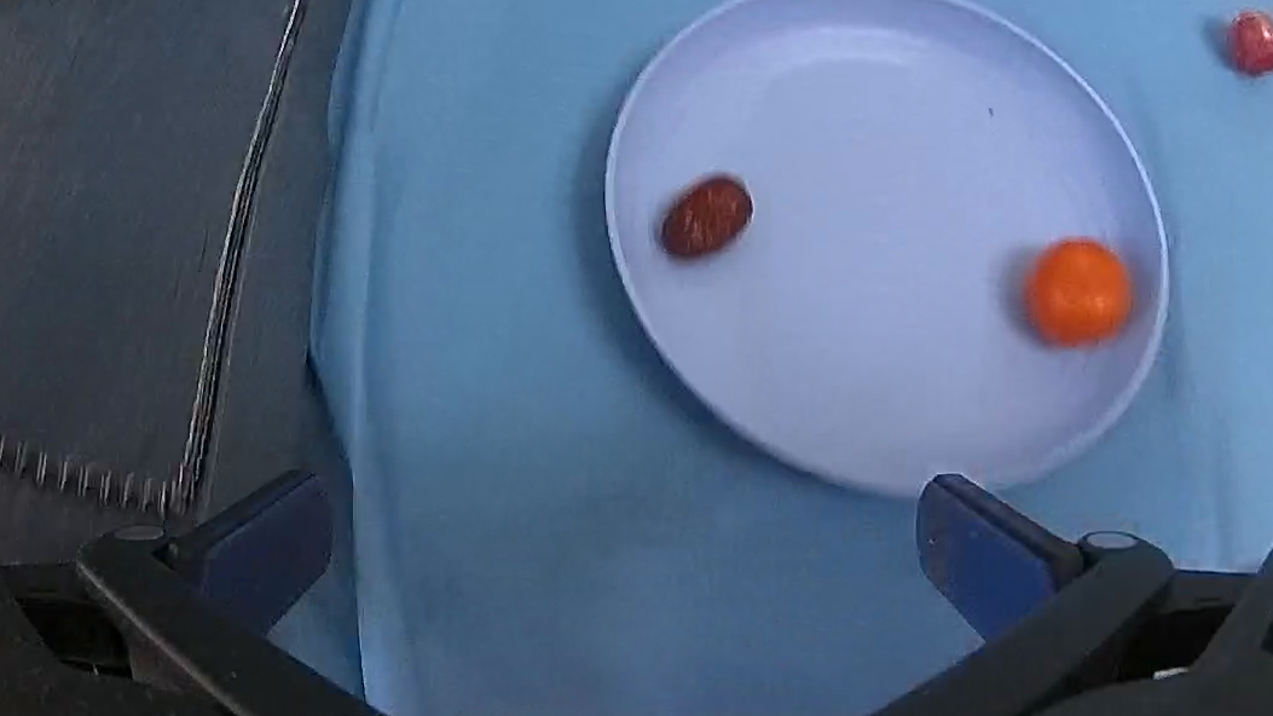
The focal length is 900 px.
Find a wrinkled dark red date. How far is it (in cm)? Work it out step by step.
Pixel: (713, 212)
Edge pixels: (664, 250), (746, 189)
Apparent size = sqrt((746 - 664)**2 + (250 - 189)**2) = 102 px
Physical size ~ 3.4 cm
Distance from the camera = focal length * physical size / apparent size = 900 * 3.4 / 102 = 30.0 cm
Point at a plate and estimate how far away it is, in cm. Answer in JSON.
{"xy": [908, 146], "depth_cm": 32.3}
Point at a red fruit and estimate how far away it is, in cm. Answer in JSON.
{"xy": [1257, 47], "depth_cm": 33.9}
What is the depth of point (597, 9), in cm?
35.6
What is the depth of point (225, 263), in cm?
24.6
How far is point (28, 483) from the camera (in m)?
0.164
